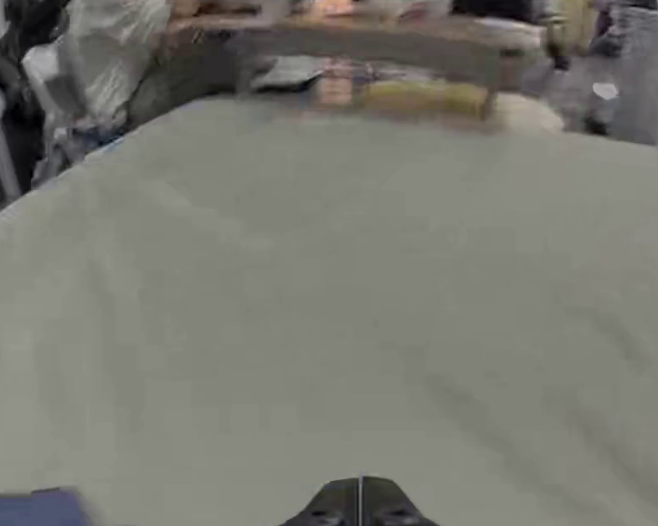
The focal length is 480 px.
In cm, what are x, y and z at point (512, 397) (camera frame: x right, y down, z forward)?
(12.3, 9.1, 29.6)

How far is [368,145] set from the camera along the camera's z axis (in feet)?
2.402

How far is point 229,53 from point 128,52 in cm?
33.0

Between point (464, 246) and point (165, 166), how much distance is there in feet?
1.456

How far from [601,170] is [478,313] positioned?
47.8 cm

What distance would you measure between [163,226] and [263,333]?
0.716ft

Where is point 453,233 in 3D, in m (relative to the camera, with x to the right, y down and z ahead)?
(0.129, -0.031, 0.486)

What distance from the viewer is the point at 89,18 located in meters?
1.150

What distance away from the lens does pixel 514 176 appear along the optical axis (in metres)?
0.633

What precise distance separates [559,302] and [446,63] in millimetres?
819

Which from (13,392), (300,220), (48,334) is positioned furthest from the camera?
(300,220)

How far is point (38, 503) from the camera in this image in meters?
0.229

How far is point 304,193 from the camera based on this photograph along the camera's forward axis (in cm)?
57.2

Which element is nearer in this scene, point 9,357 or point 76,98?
point 9,357

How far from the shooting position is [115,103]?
131.5 cm

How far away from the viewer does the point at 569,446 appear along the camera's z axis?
0.258 meters

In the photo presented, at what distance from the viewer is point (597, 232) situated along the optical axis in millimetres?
492

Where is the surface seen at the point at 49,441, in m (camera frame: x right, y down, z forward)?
(-0.186, 0.117, 0.268)

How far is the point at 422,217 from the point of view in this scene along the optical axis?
0.517m

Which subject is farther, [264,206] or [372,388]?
[264,206]

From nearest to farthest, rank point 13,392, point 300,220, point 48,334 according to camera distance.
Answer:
1. point 13,392
2. point 48,334
3. point 300,220

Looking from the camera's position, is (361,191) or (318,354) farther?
(361,191)

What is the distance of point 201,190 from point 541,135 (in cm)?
63.7
